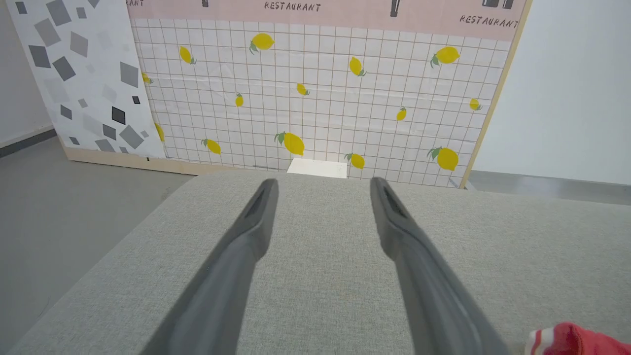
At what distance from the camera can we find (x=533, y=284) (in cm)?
24.7

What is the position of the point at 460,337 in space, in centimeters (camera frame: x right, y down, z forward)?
(3.1, 3.6, 4.9)

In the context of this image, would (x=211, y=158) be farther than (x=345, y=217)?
Yes

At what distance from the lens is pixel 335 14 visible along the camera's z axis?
0.73m

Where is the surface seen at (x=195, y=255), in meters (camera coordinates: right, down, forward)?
(-0.140, 0.102, 0.279)

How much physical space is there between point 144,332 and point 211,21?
0.87 m

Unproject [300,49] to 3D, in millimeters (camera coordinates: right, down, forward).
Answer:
(-45, -392, 788)

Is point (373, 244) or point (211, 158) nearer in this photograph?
point (373, 244)

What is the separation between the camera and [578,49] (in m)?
0.84

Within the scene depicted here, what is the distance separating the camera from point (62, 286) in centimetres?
62.9

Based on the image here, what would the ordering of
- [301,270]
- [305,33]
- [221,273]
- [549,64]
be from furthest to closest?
[549,64]
[305,33]
[301,270]
[221,273]

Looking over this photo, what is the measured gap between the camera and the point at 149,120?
985 mm

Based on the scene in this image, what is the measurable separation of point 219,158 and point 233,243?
1042mm

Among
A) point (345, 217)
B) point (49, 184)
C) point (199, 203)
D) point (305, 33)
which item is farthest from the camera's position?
point (49, 184)

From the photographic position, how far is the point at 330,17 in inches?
28.95

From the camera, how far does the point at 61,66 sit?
0.91 metres

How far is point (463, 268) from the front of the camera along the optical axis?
0.865ft

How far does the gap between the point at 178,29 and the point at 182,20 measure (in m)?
0.03

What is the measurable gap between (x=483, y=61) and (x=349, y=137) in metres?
0.49

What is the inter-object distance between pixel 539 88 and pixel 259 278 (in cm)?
124.6

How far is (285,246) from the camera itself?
28.8 centimetres

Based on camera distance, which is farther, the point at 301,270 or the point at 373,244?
the point at 373,244

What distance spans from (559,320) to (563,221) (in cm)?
21.5
